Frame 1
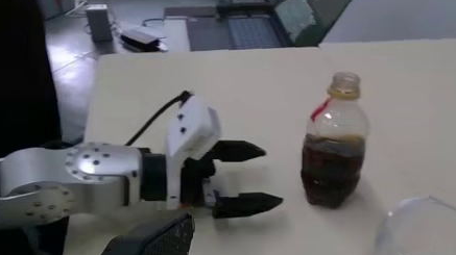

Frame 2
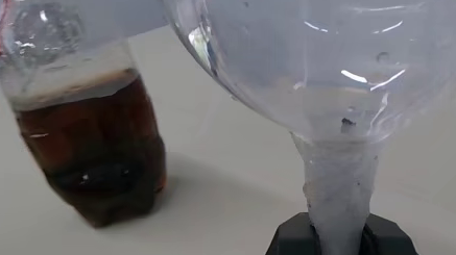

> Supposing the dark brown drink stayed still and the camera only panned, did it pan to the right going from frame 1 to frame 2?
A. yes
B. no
A.
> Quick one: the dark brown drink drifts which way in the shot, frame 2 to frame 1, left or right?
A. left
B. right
B.
